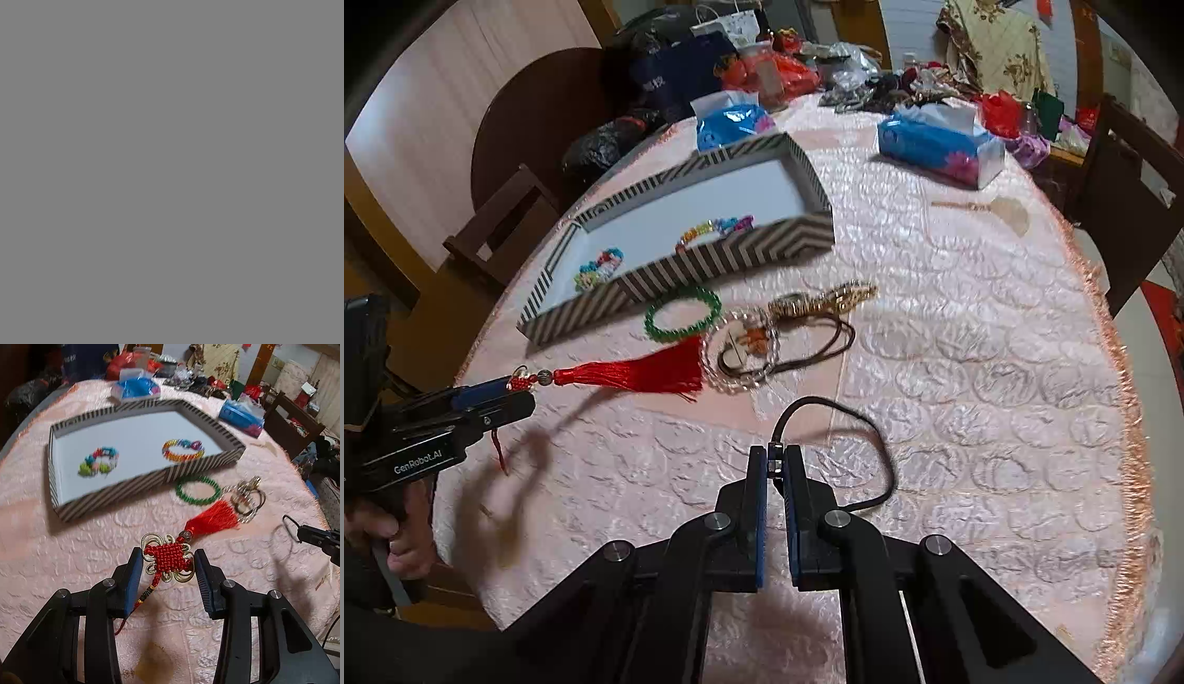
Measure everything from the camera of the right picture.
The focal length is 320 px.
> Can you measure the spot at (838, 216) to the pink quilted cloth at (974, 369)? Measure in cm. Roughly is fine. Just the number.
18
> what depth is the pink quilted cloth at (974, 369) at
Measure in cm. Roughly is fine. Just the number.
16
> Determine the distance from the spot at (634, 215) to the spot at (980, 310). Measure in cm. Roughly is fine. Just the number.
42
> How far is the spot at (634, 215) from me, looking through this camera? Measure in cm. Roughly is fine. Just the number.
38
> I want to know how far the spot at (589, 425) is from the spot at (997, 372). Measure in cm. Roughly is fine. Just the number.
28
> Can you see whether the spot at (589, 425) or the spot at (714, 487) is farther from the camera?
spot at (589, 425)
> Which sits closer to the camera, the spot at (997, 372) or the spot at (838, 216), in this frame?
spot at (997, 372)
